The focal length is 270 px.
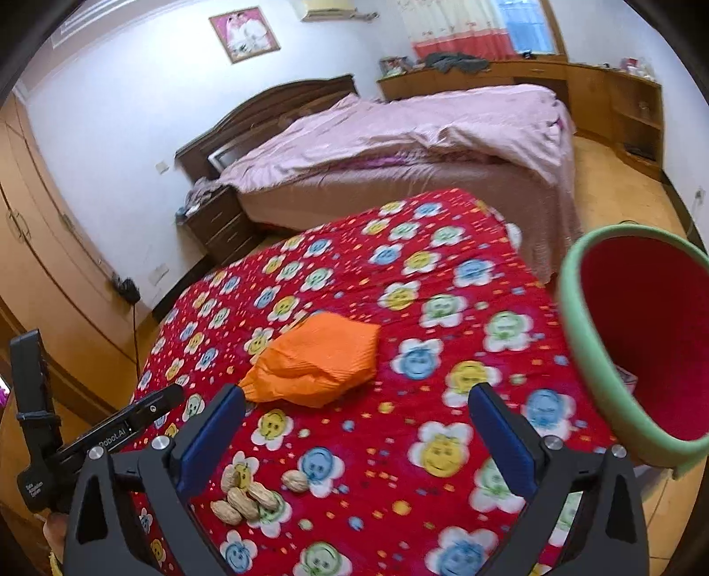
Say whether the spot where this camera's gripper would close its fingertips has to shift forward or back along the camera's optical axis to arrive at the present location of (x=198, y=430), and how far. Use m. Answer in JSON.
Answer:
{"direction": "back", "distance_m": 0.056}

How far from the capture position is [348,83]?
226.2 centimetres

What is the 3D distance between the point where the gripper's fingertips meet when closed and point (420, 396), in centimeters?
7.3

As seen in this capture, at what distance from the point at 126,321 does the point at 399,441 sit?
4.856 feet

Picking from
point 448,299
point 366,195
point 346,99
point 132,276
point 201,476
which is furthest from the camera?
point 346,99

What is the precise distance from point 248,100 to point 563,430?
2.647 meters

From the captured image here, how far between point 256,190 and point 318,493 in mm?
1641

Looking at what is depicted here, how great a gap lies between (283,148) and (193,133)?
80.2 cm

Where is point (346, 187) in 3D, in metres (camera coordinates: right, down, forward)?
(-0.036, -0.467, 0.983)

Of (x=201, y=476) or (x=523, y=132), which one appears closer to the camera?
(x=201, y=476)

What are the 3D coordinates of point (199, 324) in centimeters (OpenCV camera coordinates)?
(-24.1, 2.6, 37.0)

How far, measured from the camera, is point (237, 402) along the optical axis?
100 mm

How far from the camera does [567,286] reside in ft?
0.531

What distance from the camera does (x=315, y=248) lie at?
38.1 centimetres

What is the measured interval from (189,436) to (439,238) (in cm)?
29.6

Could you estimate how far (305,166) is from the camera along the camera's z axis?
1131 mm

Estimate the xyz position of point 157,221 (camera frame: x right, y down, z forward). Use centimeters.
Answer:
(-150.0, -65.4, 157.0)

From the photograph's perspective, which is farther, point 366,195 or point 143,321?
point 143,321

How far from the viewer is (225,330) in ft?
1.089

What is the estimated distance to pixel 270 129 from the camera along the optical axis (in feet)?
6.232

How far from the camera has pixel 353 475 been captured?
158 millimetres

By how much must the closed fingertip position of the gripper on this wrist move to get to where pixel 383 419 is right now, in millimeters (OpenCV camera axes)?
(18, 42, 51)

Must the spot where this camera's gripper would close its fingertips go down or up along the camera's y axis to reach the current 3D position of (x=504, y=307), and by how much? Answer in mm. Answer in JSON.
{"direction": "up", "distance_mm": 37}

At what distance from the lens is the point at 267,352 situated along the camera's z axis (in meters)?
0.235

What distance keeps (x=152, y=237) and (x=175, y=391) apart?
2056 mm

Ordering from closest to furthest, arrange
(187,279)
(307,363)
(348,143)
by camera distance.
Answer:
(307,363) → (348,143) → (187,279)

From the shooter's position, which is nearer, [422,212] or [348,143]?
[422,212]
